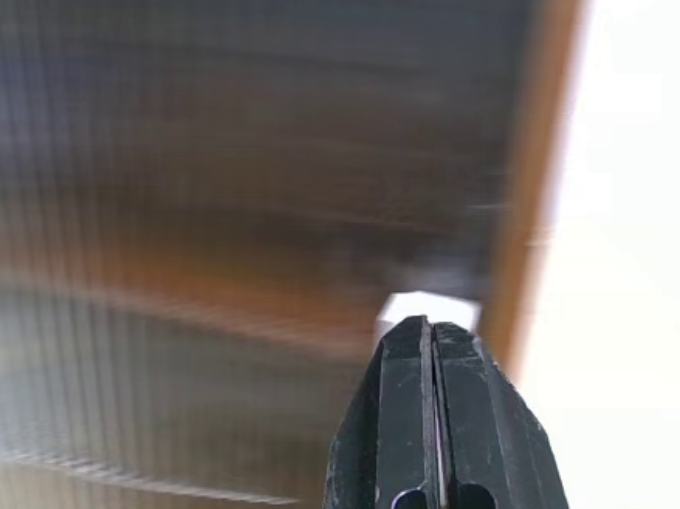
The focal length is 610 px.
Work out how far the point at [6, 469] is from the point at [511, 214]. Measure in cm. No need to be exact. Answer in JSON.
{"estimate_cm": 21}
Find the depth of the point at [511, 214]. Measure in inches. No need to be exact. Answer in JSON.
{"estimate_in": 6}
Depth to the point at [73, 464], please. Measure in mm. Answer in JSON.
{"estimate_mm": 217}
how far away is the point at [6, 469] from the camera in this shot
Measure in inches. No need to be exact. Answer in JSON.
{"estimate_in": 9}
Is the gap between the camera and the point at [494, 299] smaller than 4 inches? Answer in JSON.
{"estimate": false}
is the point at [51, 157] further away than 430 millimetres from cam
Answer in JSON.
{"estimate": false}
